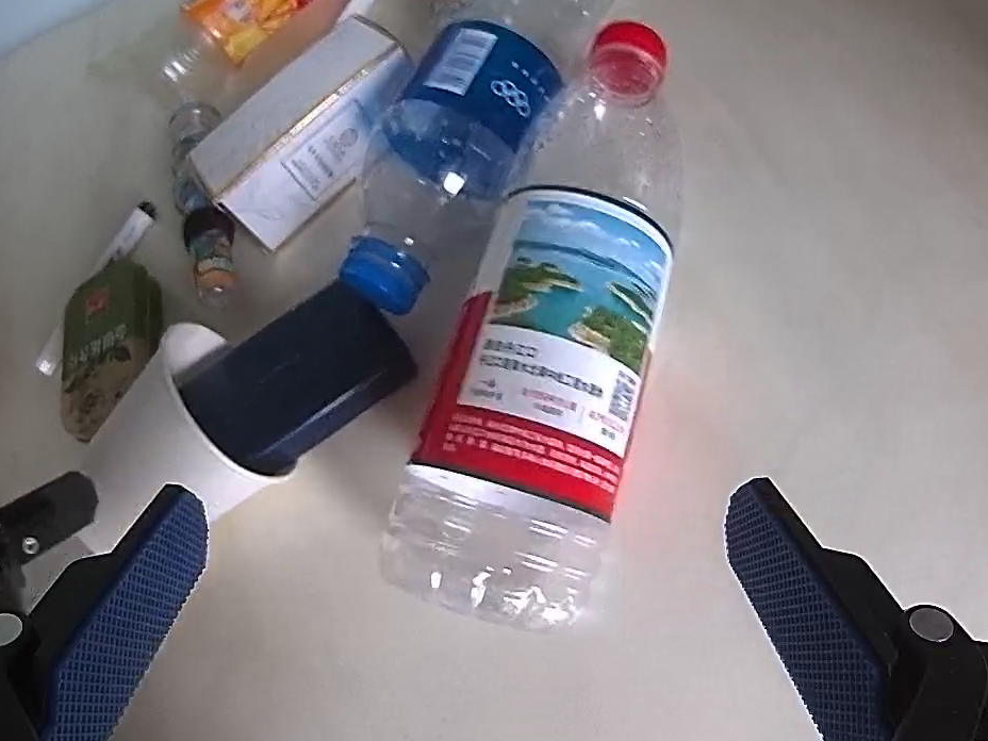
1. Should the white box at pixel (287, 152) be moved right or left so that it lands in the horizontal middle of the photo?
right
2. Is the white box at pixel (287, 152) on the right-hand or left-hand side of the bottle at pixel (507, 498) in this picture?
left
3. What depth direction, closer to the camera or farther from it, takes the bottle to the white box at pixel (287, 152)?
farther
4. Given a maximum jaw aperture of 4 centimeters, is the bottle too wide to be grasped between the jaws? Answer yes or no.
Yes
